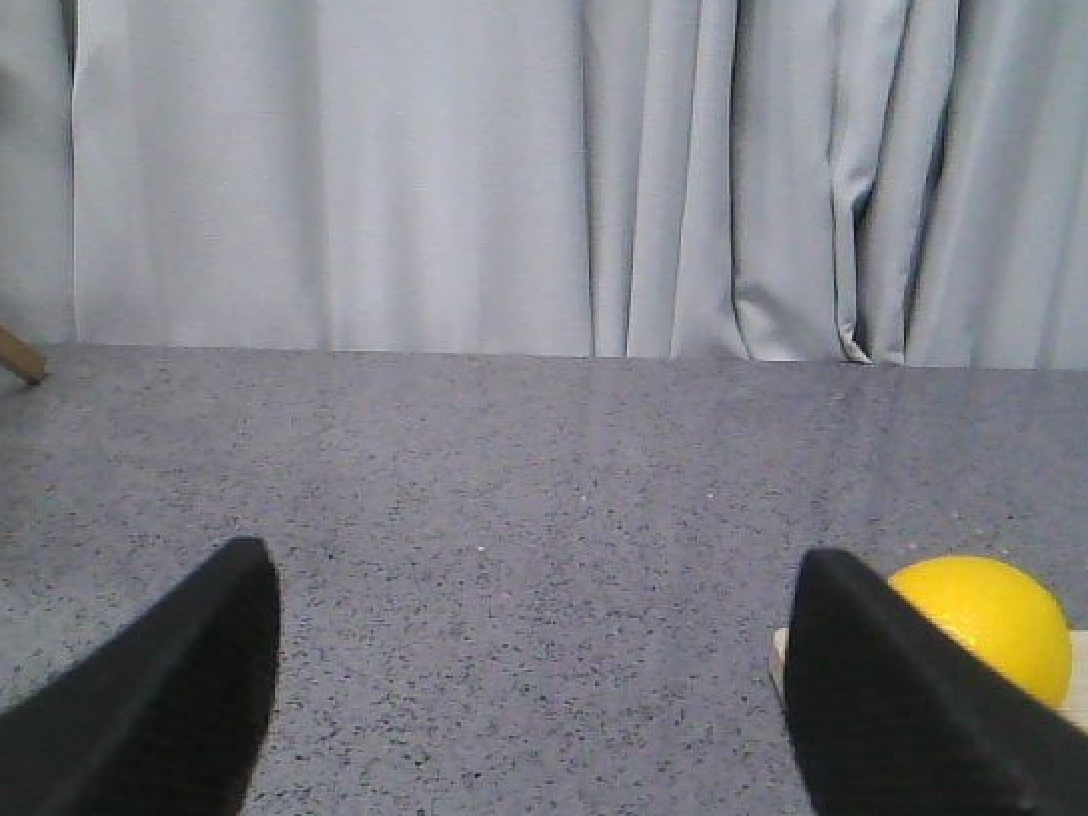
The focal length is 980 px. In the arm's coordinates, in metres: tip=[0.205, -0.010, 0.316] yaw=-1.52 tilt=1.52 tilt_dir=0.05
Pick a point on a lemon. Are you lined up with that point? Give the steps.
Lemon: at (990, 620)
Spot straight below the gripper: below the picture
Offset right in the picture ≈ 0.160 m
Offset up in the picture ≈ 0.176 m
Picture right, in the arm's axes = (cos(yaw), sin(yaw)) = (cos(-1.52), sin(-1.52)) = (0.051, -0.999)
Picture up, in the arm's axes = (-sin(yaw), cos(yaw)) = (0.999, 0.051)
Move = offset right × picture right + offset up × picture up = 0.160 × (0.051, -0.999) + 0.176 × (0.999, 0.051) = (0.184, -0.151) m
Goal = tip + move = (0.205, -0.010) + (0.184, -0.151) = (0.389, -0.161) m
Length of the move = √(0.184² + (-0.151)²) = 0.238 m
Lined up (within 0.02 m)? 0.238 ≥ 0.02, so no
